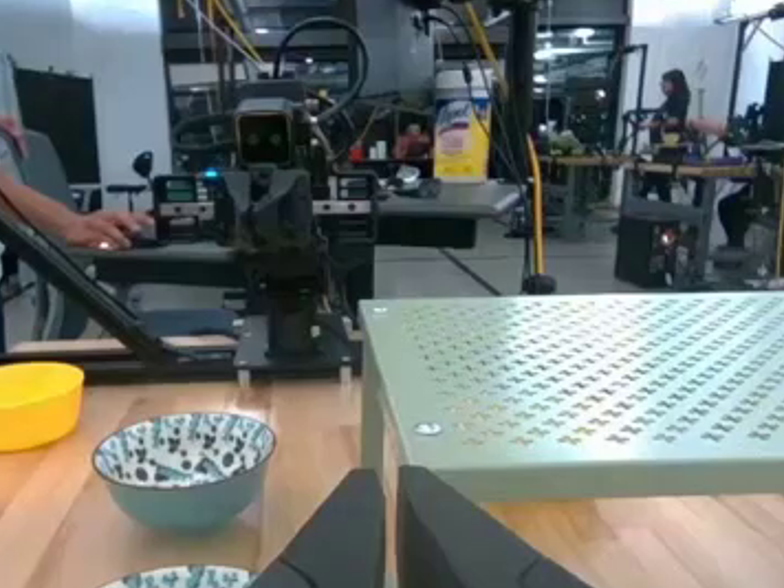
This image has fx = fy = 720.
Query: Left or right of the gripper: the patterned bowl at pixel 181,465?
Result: left
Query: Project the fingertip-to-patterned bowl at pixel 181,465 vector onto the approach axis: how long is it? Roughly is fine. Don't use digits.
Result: fourteen inches
